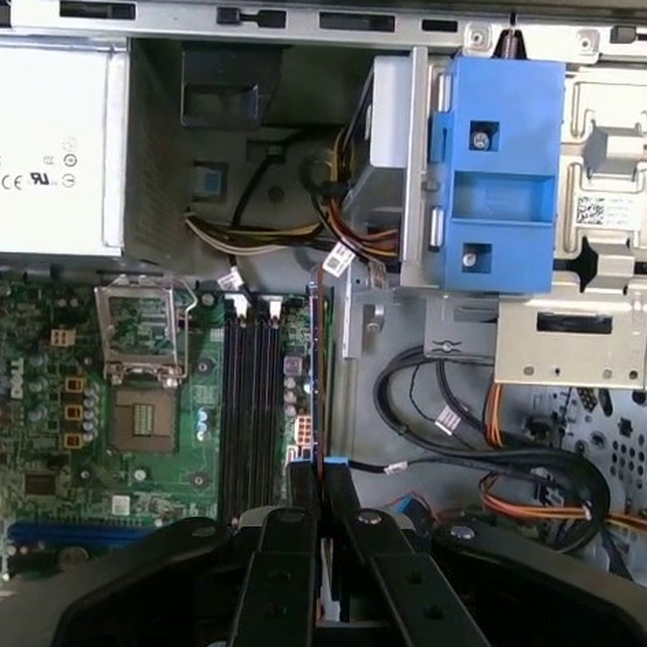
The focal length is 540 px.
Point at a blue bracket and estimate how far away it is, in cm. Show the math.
Location: (499, 165)
Edges: (485, 291), (499, 60)
Size in the image = sqrt((499 - 485)^2 + (291 - 60)^2) = 231 px
Real size ≈ 8.2 cm
Depth = focal length * real size / size in the image = 540 * 8.2 / 231 = 19.2 cm
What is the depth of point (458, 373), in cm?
36.1
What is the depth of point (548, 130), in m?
0.191
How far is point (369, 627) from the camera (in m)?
0.084
